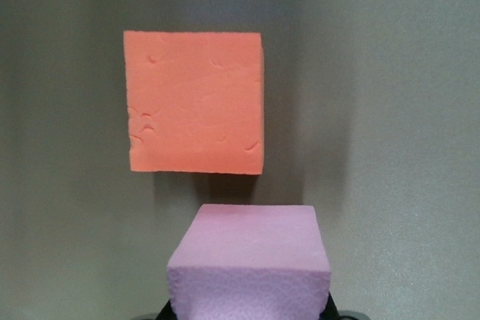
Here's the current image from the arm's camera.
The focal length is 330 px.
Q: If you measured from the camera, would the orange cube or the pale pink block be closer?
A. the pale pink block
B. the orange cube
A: A.
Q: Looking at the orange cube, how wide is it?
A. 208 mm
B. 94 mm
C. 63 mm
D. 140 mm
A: C.
